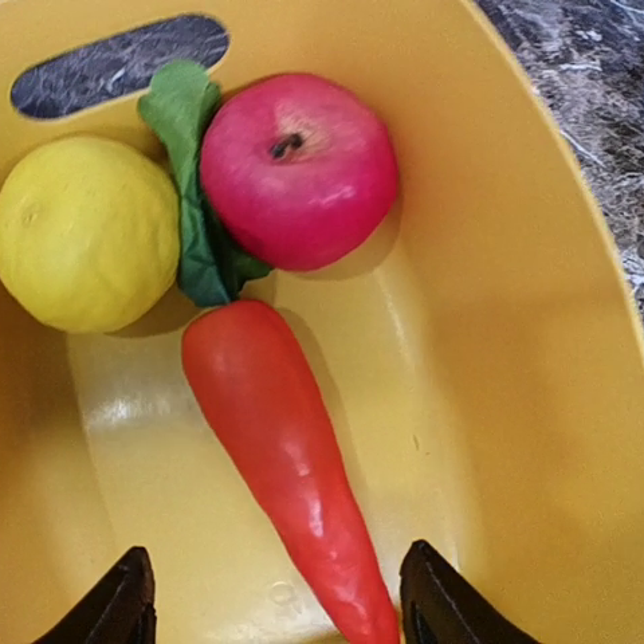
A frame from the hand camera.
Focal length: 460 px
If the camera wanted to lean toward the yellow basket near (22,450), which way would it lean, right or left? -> left
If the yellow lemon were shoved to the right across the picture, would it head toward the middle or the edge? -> the middle
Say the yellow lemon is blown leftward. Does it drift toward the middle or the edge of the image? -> the edge
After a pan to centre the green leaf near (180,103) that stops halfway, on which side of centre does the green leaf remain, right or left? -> left
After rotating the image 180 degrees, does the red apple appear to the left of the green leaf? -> yes
